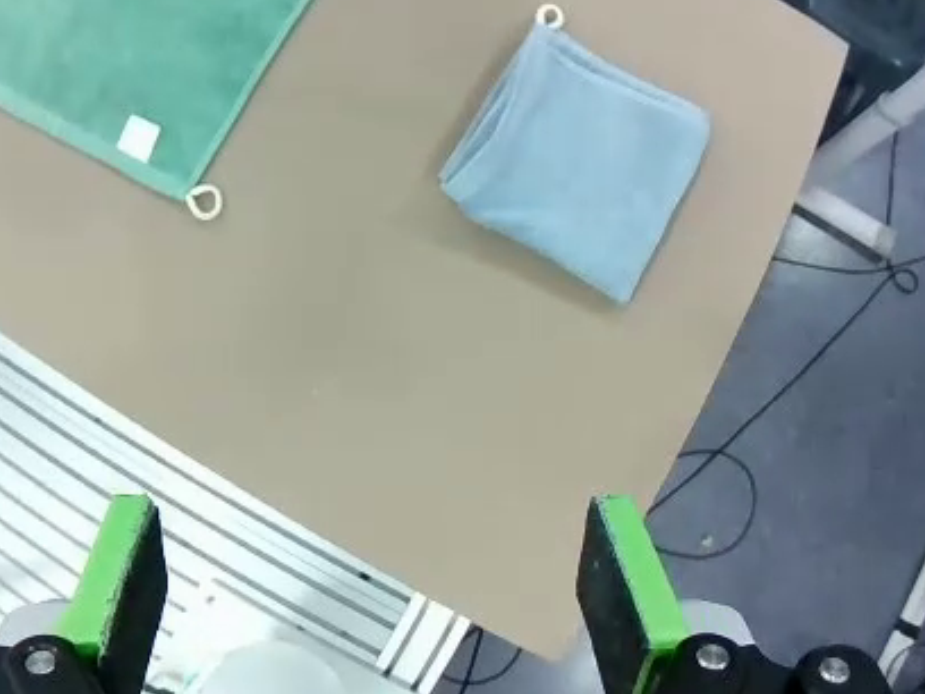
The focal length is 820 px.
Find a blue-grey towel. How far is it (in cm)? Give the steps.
Position in the image: (579, 159)
Opposite edges: (483, 106), (673, 212)
Apparent size = √((673 - 483)² + (212 - 106)²) = 218 px
Physical size ≈ 17.0 cm
Distance from the camera = focal length · physical size / apparent size = 820 · 17.0 / 218 = 63.9 cm
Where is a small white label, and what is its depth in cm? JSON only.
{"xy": [139, 132], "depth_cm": 68.2}
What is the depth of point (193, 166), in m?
0.673
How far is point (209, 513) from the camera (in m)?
0.759
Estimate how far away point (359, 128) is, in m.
0.669
